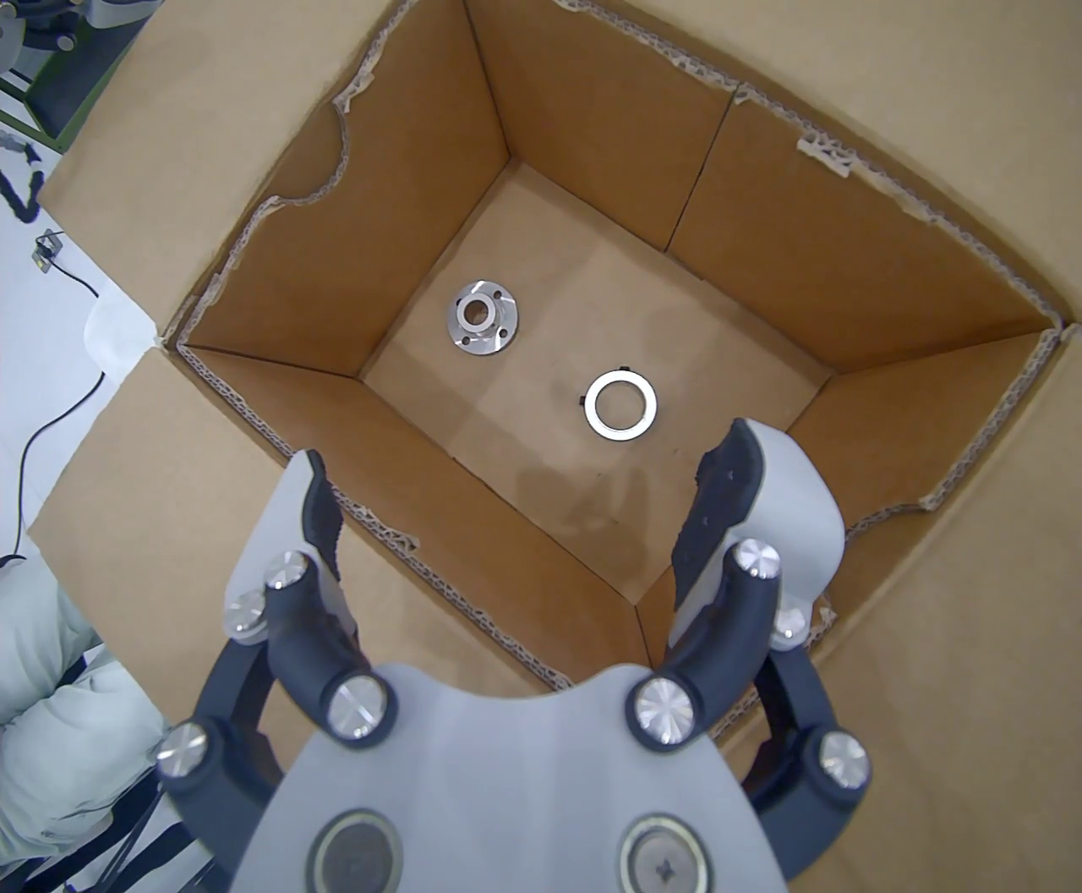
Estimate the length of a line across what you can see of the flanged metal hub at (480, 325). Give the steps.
True span ≈ 5.8 cm
Endpoints: (471, 354), (495, 282)
Apparent span = √((495 − 471)² + (354 − 282)²) = 76 px
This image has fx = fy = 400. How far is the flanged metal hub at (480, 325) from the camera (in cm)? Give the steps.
Depth = focal length × true span ÷ apparent span = 400 × 5.8 ÷ 76 = 30.5 cm
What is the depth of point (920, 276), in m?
0.15
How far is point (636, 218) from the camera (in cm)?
27.6
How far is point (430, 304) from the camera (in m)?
0.32
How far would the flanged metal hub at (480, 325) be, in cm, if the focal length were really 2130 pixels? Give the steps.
Depth = focal length × true span ÷ apparent span = 2130 × 5.8 ÷ 76 = 162.6 cm
